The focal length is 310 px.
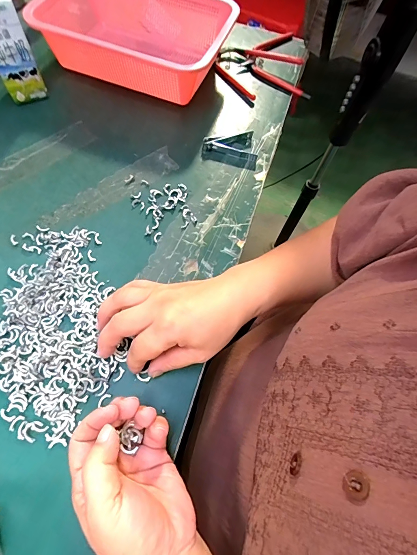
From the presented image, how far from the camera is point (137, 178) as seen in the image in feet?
1.288

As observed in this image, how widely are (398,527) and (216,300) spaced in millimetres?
172

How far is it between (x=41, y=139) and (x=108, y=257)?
209 millimetres

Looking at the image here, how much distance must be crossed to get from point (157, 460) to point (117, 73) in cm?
48.1

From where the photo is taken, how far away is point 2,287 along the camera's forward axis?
31.2cm

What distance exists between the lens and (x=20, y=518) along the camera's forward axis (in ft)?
0.767

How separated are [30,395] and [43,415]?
21 millimetres

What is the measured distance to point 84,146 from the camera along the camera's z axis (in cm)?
40.9

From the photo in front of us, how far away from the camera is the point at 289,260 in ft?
0.986

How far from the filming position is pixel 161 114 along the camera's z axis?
1.473 feet

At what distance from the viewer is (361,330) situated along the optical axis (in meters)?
0.205

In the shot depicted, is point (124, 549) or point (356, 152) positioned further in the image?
point (356, 152)

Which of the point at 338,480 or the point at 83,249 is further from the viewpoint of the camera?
the point at 83,249

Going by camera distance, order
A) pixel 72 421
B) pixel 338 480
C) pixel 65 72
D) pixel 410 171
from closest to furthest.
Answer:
1. pixel 338 480
2. pixel 72 421
3. pixel 410 171
4. pixel 65 72

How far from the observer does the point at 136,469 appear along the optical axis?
0.764ft

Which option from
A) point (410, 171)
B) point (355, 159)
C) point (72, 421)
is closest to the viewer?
point (72, 421)

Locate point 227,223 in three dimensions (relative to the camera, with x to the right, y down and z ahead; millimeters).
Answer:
(22, -67, 376)

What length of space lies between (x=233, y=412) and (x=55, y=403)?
0.570ft

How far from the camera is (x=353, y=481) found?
0.165m

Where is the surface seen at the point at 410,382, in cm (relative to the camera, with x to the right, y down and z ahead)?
(11.3, 5.9, 17.6)

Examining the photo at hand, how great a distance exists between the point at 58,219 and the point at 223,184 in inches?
8.21

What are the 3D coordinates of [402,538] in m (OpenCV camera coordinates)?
(0.089, 0.121, 0.145)
